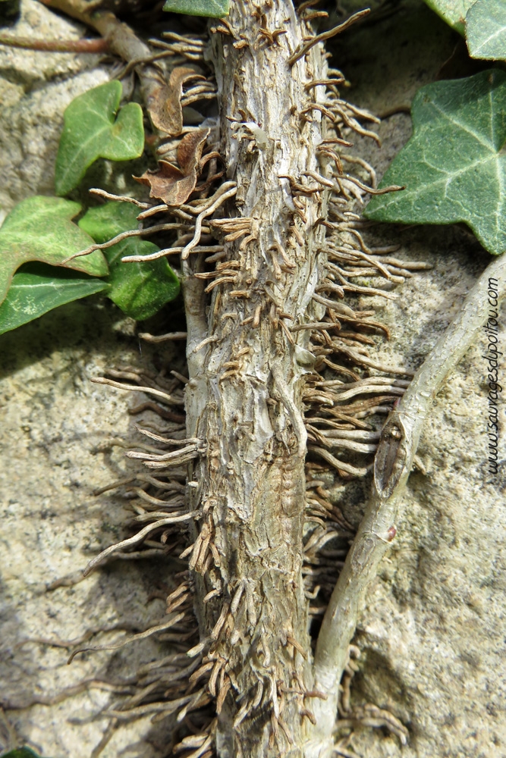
How far away from the viewer does the brown aerial root located at <363, 710> sit? Reply in plain English. It's roughly 14.5 cm from the lens.
Can you tell how far the slender twig located at <327, 35> is from the camera? Reply in plain English. Estimated at 12.7 cm.
Where along the depth axis is the withered leaf located at <176, 176>, counting from the camera? Reply in plain English. 13.9 cm from the camera.
Camera-to-spot at <466, 341> range? Reply in plain English. Around 13.2 cm.
How much farther from the camera is the spot at <143, 9> than the spot at <237, 533>? Reply in plain English. Roughly 2.8 cm.
How far is the green ivy leaf located at <130, 277> from me, looking through this camera? Reply in plain English. The green ivy leaf located at <130, 277> sits about 14.2 cm away.
